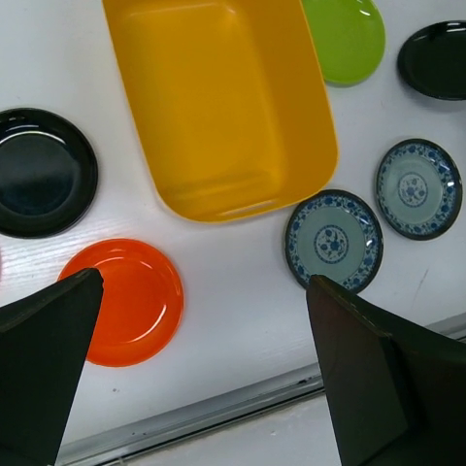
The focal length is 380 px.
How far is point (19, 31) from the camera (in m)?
0.451
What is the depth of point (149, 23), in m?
0.486
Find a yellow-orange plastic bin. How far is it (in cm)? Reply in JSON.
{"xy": [217, 96], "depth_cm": 50.2}
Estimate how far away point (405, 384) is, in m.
0.072
